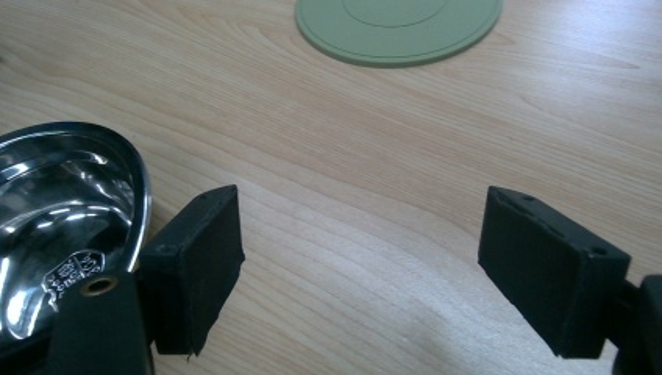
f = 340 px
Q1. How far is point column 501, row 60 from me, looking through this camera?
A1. Close to 22.5 cm.

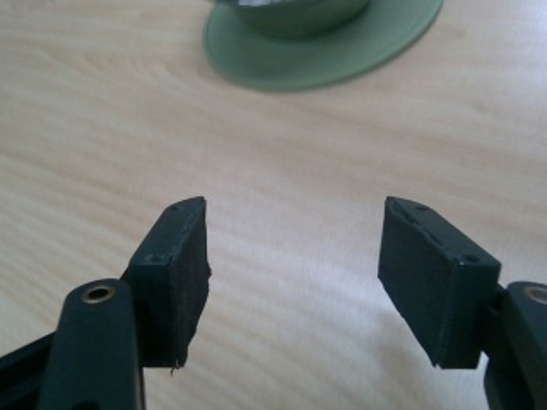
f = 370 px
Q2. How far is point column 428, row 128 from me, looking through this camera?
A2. Close to 18.0 cm.

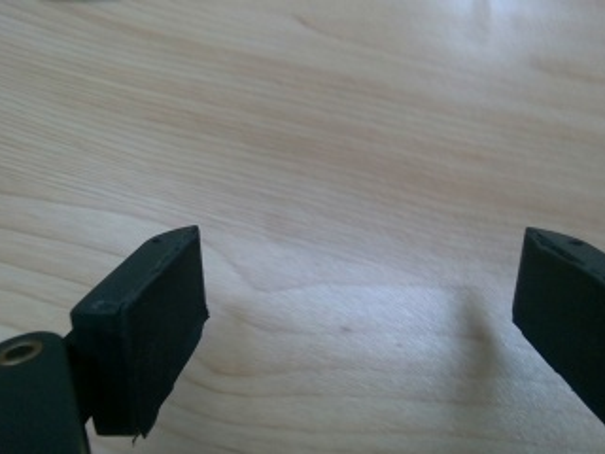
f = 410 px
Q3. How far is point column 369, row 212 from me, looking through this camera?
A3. Close to 12.9 cm.

